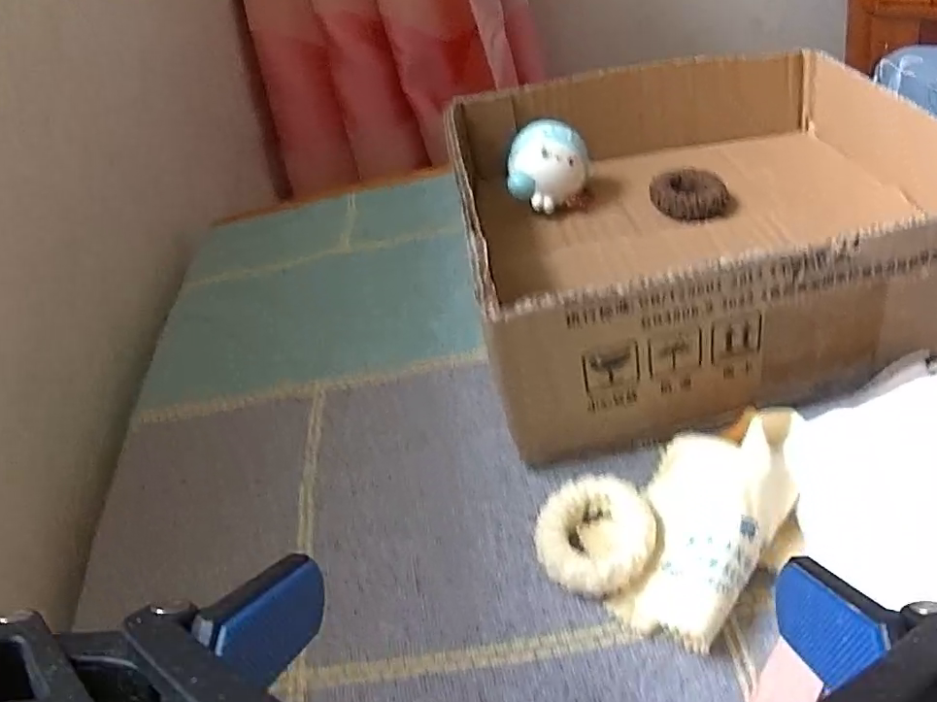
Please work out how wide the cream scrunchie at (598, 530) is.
About 0.044 m.
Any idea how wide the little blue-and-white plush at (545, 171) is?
About 0.048 m.
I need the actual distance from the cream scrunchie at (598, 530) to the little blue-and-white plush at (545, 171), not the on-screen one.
About 0.214 m.
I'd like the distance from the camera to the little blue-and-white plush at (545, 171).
About 0.384 m.
